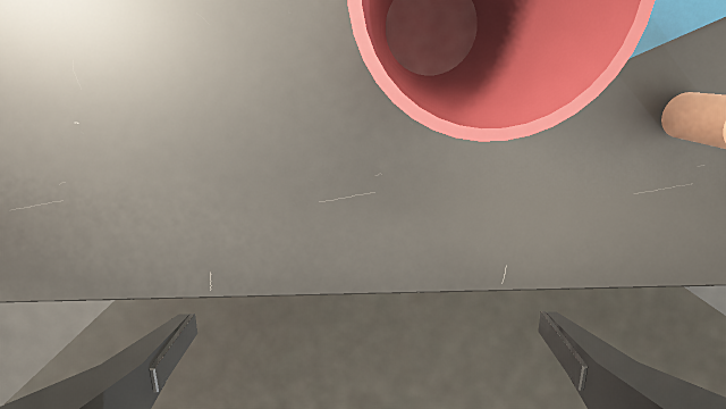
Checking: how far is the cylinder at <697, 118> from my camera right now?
Around 17.7 cm.
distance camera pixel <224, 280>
Around 22.7 cm.
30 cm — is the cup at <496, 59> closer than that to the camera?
Yep.
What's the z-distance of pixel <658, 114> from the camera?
Around 19.9 cm.
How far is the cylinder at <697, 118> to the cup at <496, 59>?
Around 9.7 cm.
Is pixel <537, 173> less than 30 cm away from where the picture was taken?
Yep.
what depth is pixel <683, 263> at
Around 22.3 cm.
